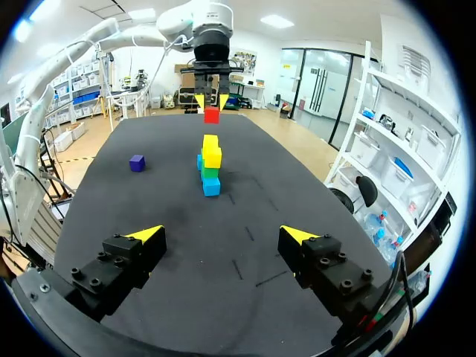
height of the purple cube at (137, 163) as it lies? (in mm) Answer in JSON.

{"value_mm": 31}

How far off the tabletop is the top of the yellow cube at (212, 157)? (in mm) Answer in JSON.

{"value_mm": 88}

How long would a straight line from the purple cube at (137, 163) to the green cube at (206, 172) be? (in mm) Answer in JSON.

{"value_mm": 182}

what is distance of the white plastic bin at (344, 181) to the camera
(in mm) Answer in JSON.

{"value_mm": 1259}

